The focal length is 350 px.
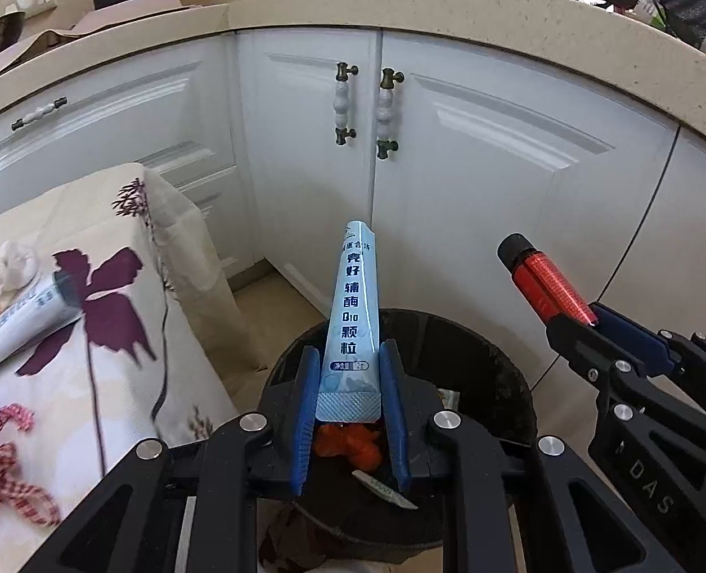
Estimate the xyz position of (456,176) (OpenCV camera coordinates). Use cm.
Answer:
(12.1, -12.7, 37.4)

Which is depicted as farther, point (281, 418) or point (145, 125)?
point (145, 125)

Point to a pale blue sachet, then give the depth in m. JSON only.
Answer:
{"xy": [355, 332], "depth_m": 0.130}

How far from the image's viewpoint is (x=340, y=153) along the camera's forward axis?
0.507 m

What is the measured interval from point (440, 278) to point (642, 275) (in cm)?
27.9

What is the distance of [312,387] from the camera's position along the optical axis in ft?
0.333

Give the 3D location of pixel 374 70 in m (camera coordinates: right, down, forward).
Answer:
(0.028, -0.270, 0.372)

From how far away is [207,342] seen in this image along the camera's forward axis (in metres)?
0.533

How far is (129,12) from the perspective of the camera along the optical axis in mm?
433

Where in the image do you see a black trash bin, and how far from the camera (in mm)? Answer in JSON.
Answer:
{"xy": [490, 377], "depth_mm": 364}

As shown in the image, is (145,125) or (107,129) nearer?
(107,129)

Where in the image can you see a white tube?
[14, 329]

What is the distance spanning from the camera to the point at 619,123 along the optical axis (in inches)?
8.02

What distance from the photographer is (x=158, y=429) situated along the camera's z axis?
5.73 inches

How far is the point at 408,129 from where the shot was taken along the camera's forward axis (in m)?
0.390

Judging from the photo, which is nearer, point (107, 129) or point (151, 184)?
point (151, 184)

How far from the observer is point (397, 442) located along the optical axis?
0.078 meters

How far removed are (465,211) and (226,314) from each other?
1.306ft

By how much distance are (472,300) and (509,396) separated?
15.3 centimetres

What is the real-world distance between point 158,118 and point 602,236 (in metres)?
0.744
